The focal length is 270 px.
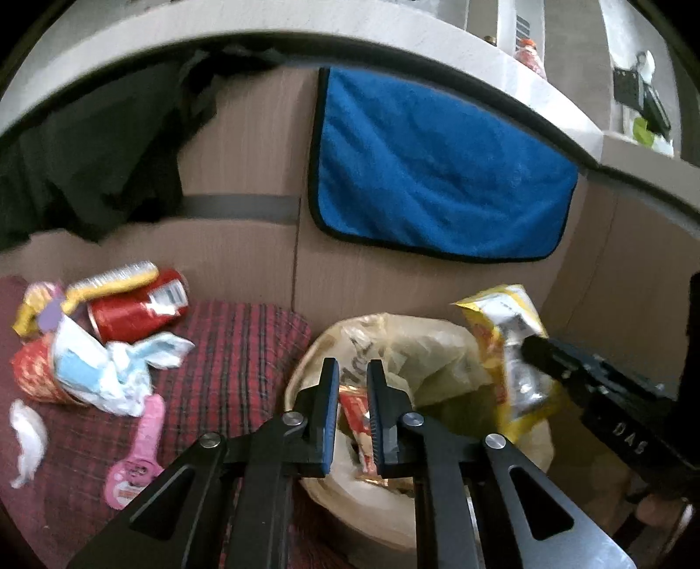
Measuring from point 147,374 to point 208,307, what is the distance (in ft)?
0.38

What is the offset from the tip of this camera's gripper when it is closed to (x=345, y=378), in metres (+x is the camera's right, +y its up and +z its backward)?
(-0.004, -0.036, -0.091)

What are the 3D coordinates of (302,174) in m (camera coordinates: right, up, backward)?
(-0.045, 0.112, -0.229)

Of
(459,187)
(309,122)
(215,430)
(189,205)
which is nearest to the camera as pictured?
(215,430)

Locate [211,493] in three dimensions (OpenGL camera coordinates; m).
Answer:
(-0.034, -0.049, -0.046)

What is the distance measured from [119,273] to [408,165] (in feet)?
0.94

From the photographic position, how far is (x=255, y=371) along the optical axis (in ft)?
0.70

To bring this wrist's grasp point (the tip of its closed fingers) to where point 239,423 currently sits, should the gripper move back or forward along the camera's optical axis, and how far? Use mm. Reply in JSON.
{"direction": "forward", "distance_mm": 37}

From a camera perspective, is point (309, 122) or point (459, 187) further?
point (459, 187)

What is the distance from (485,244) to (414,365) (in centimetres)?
16.2

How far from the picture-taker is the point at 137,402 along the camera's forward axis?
14.2 centimetres

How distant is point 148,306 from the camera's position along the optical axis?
189 millimetres

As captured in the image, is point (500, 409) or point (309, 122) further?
point (309, 122)

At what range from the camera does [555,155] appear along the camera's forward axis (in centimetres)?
23.8

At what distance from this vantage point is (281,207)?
244mm

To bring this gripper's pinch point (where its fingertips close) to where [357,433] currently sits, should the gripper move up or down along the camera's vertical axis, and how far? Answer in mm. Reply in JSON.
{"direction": "down", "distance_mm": 61}

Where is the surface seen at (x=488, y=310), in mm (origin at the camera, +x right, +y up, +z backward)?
(90, -10, -160)

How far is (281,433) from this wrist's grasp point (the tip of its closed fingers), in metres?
0.07

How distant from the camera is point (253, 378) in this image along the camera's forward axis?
0.675ft

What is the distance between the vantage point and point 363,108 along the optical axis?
19.4 cm

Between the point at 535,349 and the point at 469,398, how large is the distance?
0.17 m

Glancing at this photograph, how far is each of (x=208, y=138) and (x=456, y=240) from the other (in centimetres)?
27.2

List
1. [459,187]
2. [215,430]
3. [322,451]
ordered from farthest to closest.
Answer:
1. [459,187]
2. [215,430]
3. [322,451]

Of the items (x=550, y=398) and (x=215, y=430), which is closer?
(x=550, y=398)

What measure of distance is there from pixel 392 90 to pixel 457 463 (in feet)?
0.86

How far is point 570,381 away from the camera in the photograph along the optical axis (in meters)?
0.10

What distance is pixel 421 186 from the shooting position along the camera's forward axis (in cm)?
23.9
